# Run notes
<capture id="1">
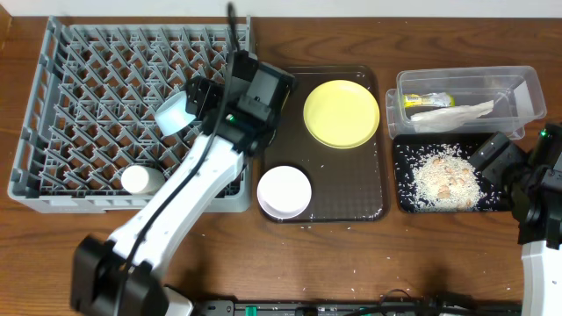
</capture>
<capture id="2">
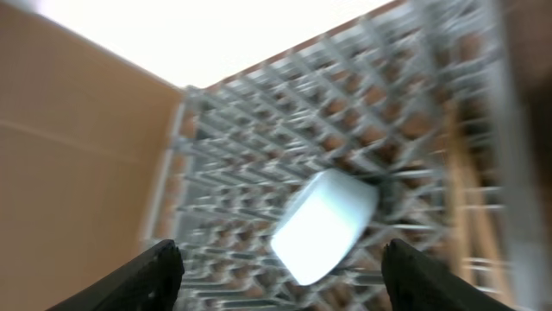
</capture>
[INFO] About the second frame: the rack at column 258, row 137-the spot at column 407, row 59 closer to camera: the spot at column 407, row 59
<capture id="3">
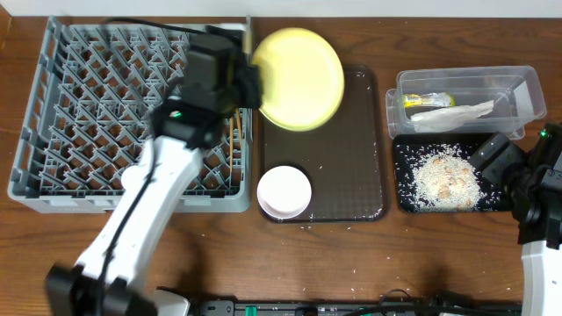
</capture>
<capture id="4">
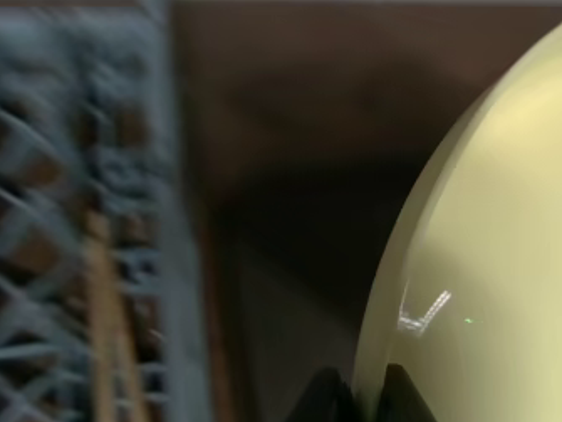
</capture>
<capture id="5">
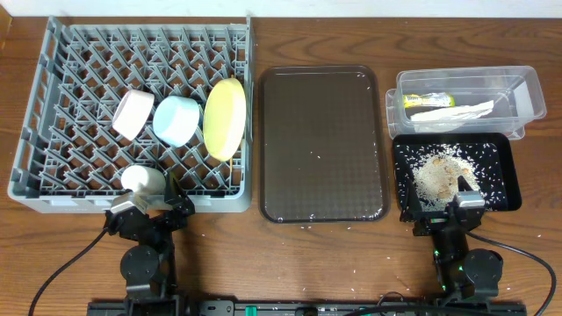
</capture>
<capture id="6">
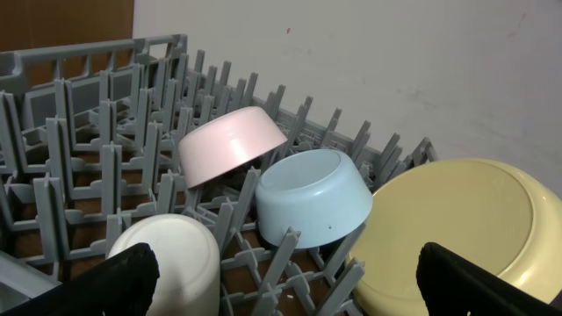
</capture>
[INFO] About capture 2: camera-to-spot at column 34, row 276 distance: 50 cm
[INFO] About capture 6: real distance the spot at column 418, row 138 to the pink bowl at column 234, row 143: 45 cm
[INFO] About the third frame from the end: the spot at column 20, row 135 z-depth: 36 cm
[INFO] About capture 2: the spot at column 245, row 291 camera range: 39 cm
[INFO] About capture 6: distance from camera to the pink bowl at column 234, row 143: 26 cm
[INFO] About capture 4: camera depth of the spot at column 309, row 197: 38 cm
